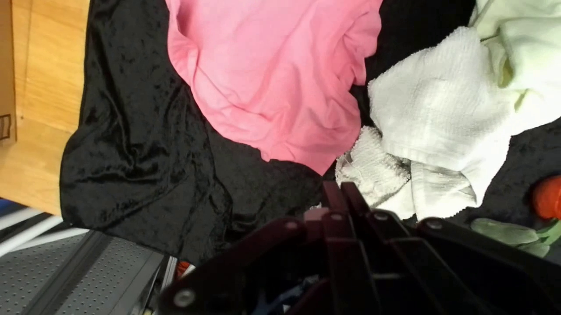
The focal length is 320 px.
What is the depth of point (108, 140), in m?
0.48
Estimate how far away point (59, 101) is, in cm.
47.5
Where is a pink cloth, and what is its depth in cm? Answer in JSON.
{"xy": [268, 55], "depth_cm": 40.5}
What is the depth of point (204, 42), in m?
0.42
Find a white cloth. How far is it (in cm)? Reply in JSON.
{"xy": [367, 166], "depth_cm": 40.7}
